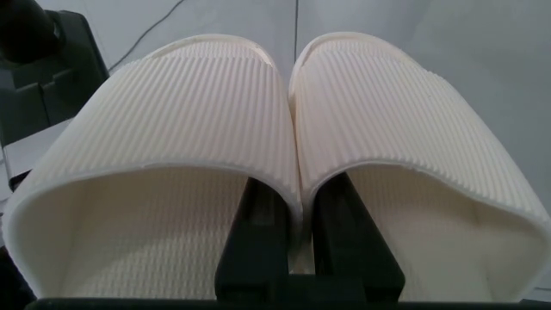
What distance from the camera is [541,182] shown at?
323mm

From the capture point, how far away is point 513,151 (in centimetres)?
34.0
